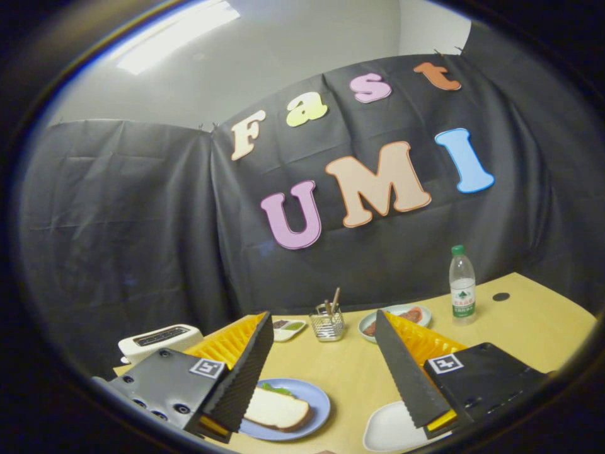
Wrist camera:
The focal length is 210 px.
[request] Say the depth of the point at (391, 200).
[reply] I'd estimate 0.736 meters.
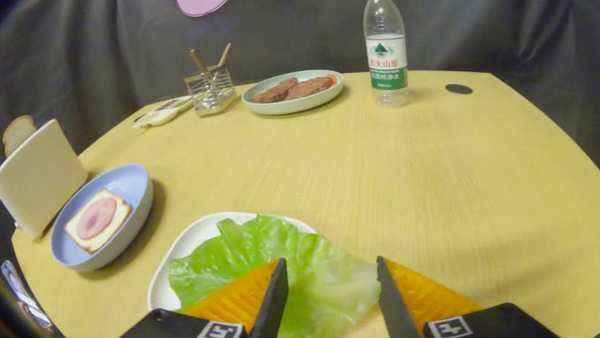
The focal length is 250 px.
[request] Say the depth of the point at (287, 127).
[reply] I'd estimate 0.390 meters.
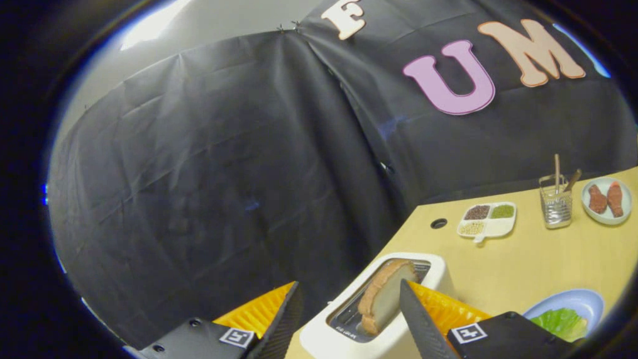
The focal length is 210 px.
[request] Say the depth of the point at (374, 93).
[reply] I'd estimate 0.837 meters.
